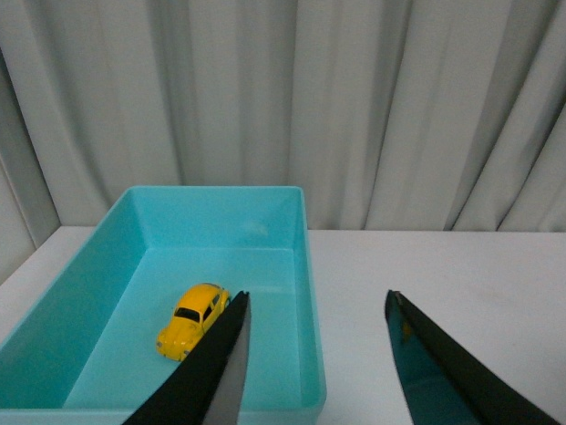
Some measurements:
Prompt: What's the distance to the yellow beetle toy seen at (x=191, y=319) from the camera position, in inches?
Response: The estimated depth of the yellow beetle toy seen at (x=191, y=319) from the camera is 15.1 in.

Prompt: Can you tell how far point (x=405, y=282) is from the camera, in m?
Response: Point (x=405, y=282) sits 0.501 m from the camera.

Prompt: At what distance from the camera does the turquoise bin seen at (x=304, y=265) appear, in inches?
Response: The turquoise bin seen at (x=304, y=265) is at a depth of 14.9 in.

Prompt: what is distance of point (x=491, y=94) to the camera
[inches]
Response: The distance between the lens and point (x=491, y=94) is 18.9 in.

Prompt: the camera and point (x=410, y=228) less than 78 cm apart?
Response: yes

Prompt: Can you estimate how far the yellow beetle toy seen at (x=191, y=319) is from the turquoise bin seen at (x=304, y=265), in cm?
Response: Straight-line distance, the turquoise bin seen at (x=304, y=265) to the yellow beetle toy seen at (x=191, y=319): 13.3 cm.

